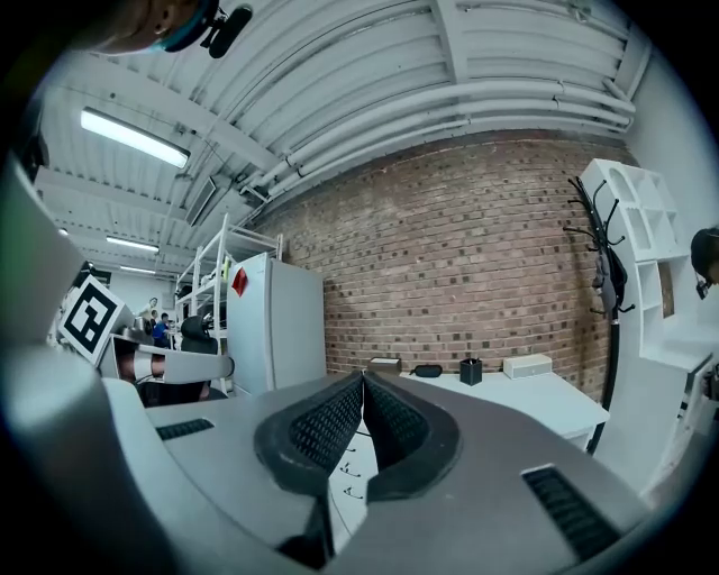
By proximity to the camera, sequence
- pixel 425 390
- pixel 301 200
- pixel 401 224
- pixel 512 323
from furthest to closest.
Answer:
1. pixel 301 200
2. pixel 401 224
3. pixel 512 323
4. pixel 425 390

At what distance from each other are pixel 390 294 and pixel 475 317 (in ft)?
1.881

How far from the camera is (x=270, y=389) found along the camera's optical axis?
0.784m

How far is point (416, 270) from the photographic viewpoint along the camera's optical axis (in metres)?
1.113

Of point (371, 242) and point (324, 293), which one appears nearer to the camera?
point (371, 242)

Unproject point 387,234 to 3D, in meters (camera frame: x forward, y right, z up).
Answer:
(1.232, 0.185, 0.410)

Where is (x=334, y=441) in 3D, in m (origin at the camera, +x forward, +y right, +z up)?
(0.073, -0.015, -0.083)

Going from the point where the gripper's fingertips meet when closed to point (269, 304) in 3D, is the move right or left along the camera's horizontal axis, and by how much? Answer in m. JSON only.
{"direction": "left", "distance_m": 0.509}

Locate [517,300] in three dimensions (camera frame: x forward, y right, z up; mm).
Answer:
(818, 940, -71)

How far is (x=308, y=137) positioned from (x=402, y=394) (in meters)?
2.160

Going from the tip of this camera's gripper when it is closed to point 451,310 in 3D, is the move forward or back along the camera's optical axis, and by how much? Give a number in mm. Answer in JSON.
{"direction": "forward", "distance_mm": 884}

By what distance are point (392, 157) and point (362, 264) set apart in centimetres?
102.7

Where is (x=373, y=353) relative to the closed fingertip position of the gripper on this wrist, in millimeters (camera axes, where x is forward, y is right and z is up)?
(1068, 88, -412)

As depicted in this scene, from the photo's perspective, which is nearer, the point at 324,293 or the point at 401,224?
the point at 401,224

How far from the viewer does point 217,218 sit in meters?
1.860

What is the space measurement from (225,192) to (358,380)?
251.0cm

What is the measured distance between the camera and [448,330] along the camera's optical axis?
981mm

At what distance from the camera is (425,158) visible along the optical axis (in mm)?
1160

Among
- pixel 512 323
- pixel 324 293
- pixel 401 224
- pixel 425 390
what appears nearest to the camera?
pixel 425 390

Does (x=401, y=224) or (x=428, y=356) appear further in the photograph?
(x=401, y=224)

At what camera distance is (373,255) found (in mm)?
1261

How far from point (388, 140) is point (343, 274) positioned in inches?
46.43

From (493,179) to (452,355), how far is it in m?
1.275

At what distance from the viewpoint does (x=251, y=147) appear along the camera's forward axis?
49.18 inches

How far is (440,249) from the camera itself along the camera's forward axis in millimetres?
1054

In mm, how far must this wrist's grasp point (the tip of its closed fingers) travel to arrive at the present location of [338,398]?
24

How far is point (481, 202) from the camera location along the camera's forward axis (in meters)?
0.956
